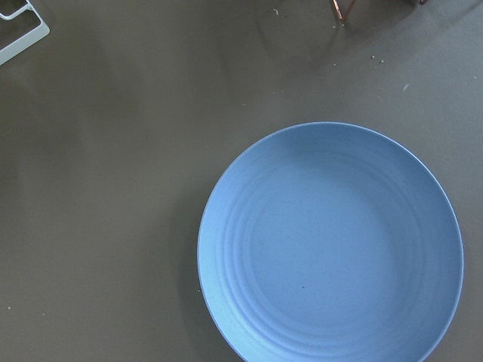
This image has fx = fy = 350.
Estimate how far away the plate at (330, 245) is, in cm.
30.5
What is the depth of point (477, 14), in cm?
37.2
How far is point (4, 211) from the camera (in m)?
0.318
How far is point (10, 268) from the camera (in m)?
0.310
